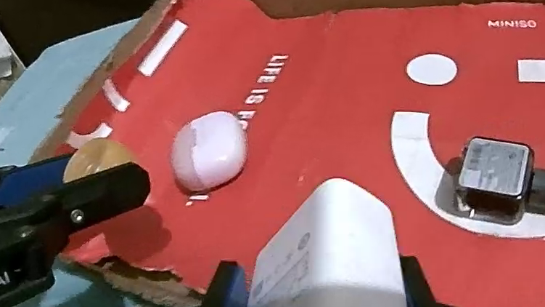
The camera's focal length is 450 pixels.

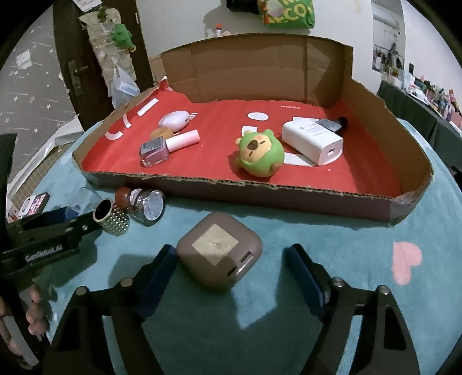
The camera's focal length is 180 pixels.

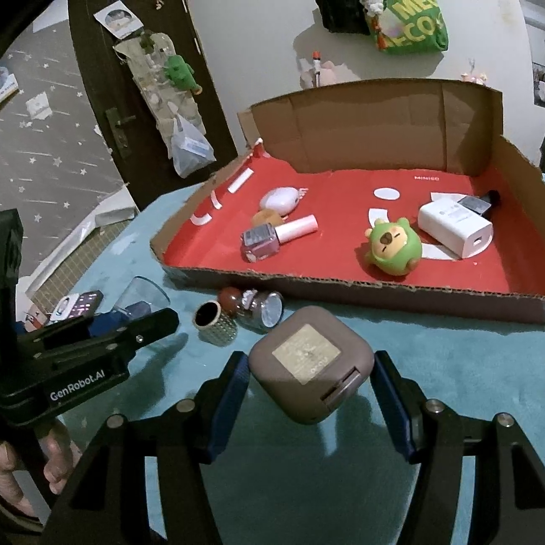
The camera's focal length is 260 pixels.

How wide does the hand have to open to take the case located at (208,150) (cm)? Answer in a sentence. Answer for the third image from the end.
My estimate is 4.7 centimetres.
